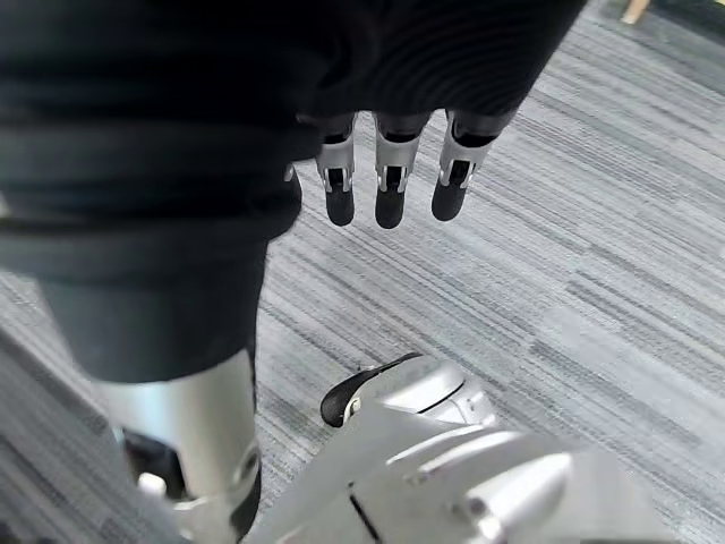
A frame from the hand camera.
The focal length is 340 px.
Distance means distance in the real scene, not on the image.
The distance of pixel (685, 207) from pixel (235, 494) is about 811 millimetres.
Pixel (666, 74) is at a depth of 683 millimetres.
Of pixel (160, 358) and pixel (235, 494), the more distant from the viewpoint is pixel (235, 494).
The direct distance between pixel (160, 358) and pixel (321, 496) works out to 118 millimetres.
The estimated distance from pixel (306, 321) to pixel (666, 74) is 881 millimetres.
